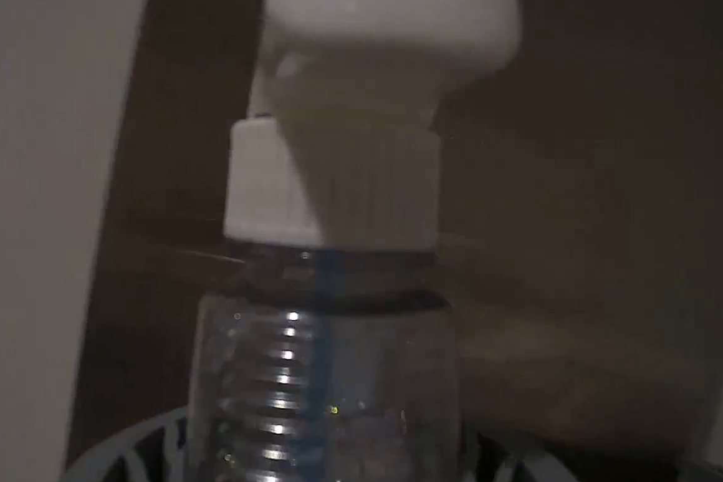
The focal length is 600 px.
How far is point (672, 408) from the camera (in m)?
0.282
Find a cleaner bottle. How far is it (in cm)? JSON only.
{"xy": [322, 421], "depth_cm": 8.5}
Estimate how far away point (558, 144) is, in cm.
27.5
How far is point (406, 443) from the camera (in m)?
0.088
